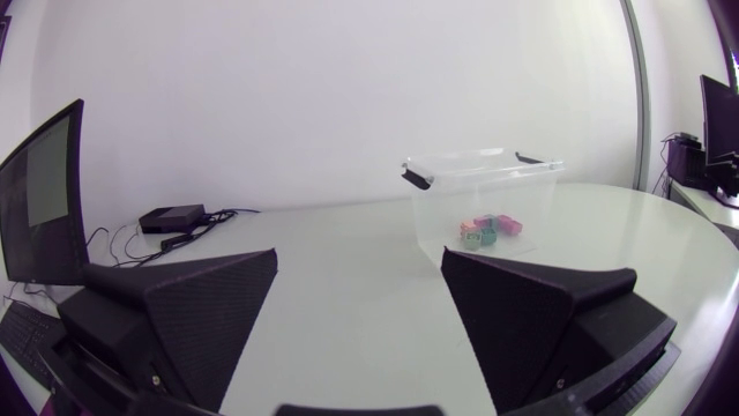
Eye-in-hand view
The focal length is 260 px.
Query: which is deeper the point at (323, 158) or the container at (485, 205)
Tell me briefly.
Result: The point at (323, 158) is farther.
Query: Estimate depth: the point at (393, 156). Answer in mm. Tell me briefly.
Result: Maybe 781 millimetres.
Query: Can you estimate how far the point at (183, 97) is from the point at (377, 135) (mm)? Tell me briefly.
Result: Around 674 millimetres, point to point.
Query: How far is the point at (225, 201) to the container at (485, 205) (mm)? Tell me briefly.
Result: The distance is about 782 millimetres.
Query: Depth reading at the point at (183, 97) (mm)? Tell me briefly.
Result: 709 millimetres.
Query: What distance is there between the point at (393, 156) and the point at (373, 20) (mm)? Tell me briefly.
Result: Around 426 millimetres, point to point.
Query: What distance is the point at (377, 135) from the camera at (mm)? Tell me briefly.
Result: Around 763 millimetres.
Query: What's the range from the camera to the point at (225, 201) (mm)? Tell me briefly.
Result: Around 808 millimetres.
